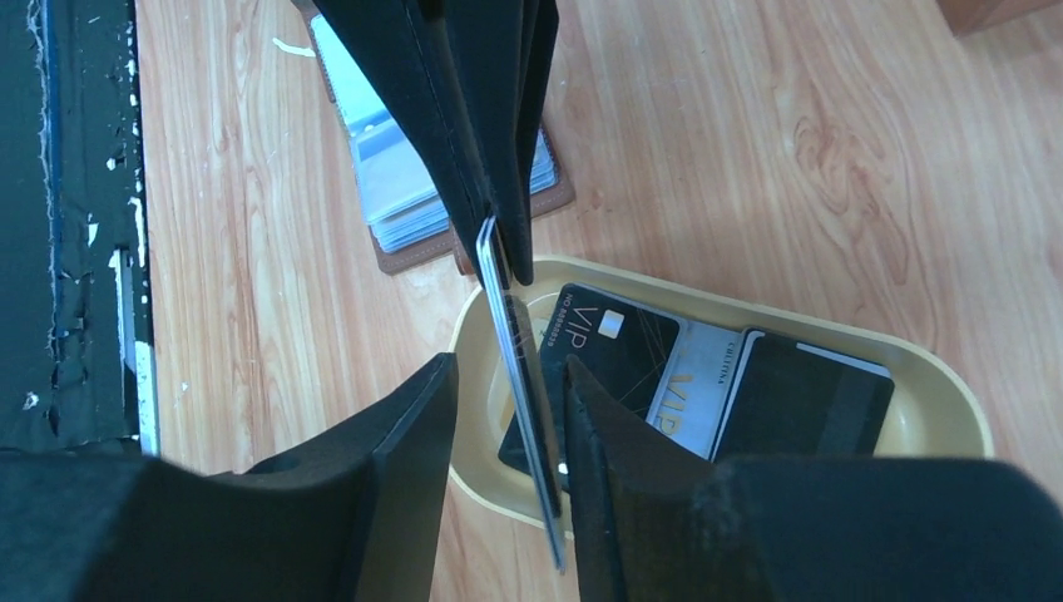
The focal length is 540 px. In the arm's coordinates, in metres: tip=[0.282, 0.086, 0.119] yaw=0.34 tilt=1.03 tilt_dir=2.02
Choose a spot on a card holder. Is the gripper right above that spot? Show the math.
Card holder: at (552, 197)
Where the gripper would land: (556, 374)
Gap right in the image ≈ -0.001 m
Gap up in the image ≈ 0.084 m
Image right, in the arm's axes = (cos(yaw), sin(yaw)) = (cos(0.34), sin(0.34)) = (0.943, 0.333)
Image up, in the arm's axes = (-sin(yaw), cos(yaw)) = (-0.333, 0.943)
Move = gap right × image right + gap up × image up = -0.001 × (0.943, 0.333) + 0.084 × (-0.333, 0.943) = (-0.029, 0.079) m
Goal = tip + move = (0.282, 0.086) + (-0.029, 0.079) = (0.253, 0.165) m
Length of the move = √((-0.029)² + 0.079²) = 0.084 m
Lined up (within 0.02 m)? 0.084 ≥ 0.02, so no
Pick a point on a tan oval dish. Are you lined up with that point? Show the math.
Tan oval dish: at (935, 425)
Where the gripper would land: (556, 374)
Gap right in the image ≈ 0.146 m
Gap up in the image ≈ -0.020 m
Image right, in the arm's axes = (cos(yaw), sin(yaw)) = (cos(0.34), sin(0.34)) = (0.943, 0.333)
Image up, in the arm's axes = (-sin(yaw), cos(yaw)) = (-0.333, 0.943)
Move = gap right × image right + gap up × image up = 0.146 × (0.943, 0.333) + (-0.020) × (-0.333, 0.943) = (0.144, 0.030) m
Goal = tip + move = (0.282, 0.086) + (0.144, 0.030) = (0.426, 0.116) m
Length of the move = √(0.144² + 0.030²) = 0.147 m
Lined up (within 0.02 m)? 0.147 ≥ 0.02, so no
